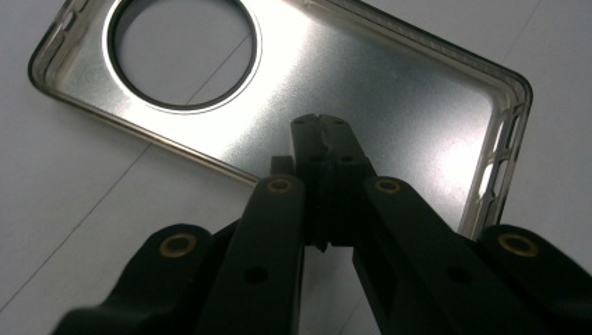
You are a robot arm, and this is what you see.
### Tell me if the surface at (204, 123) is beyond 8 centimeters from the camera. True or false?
true

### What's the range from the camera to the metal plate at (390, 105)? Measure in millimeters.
122 millimeters

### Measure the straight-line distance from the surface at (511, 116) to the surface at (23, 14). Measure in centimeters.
19.6 centimeters

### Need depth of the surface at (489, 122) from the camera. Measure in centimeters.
12.7 centimeters

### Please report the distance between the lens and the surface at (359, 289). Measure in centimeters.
10.7 centimeters

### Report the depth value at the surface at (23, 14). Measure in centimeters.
11.1 centimeters

